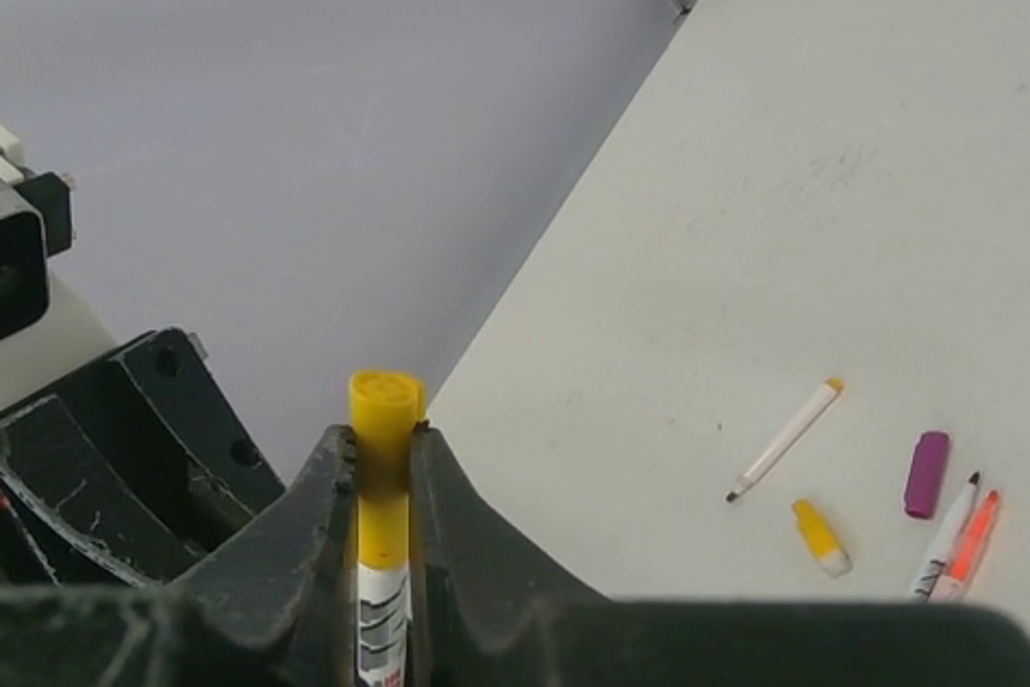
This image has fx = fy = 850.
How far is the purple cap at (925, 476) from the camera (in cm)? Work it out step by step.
Actual size ≈ 4.3 cm
Edges: (915, 517), (937, 430)
Size in pixels = √((937 − 915)² + (517 − 430)²) = 90 px
Depth = focal length × actual size ÷ size in pixels = 850 × 4.3 ÷ 90 = 40.6 cm
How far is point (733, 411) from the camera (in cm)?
50.2
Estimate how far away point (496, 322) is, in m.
0.747
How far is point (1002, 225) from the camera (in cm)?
43.8
